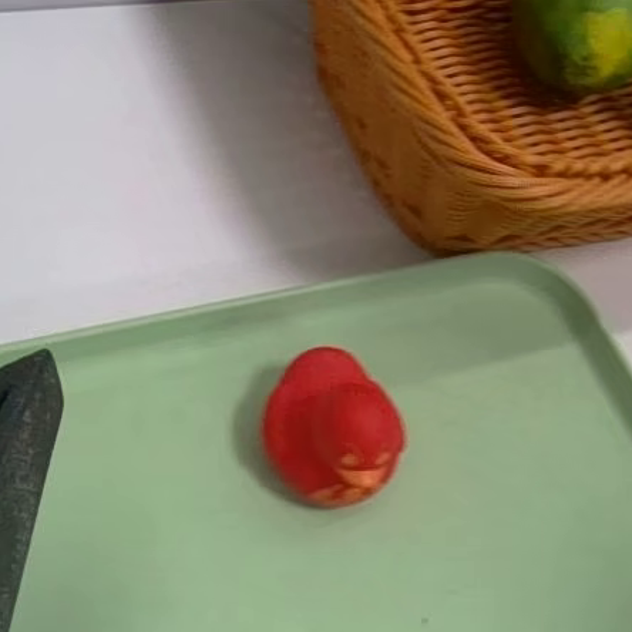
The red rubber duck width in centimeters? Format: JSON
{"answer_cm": 4}

